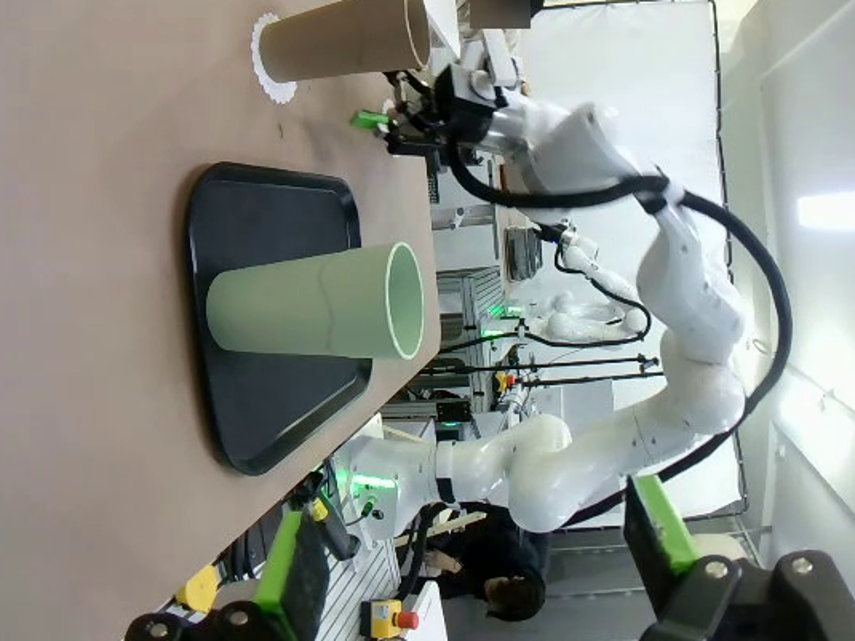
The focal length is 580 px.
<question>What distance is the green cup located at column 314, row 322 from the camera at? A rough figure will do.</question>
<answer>40 centimetres</answer>
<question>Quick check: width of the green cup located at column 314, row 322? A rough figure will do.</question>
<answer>7 centimetres</answer>
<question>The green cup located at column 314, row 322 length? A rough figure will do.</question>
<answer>18 centimetres</answer>
